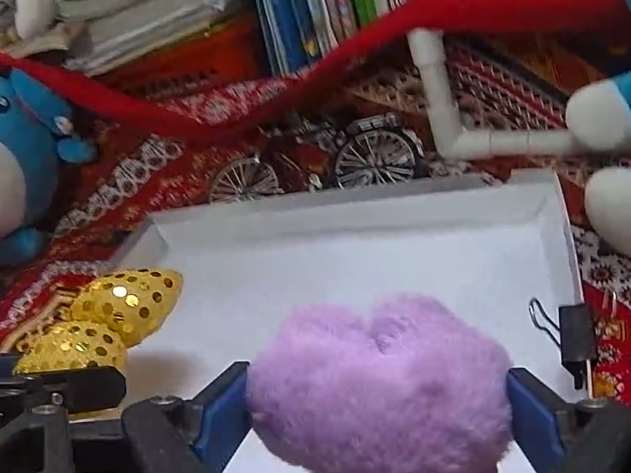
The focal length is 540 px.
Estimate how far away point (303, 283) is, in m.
0.336
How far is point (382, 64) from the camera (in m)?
0.430
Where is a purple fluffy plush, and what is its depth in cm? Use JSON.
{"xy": [391, 402], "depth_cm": 11.5}
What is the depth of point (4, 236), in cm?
45.2
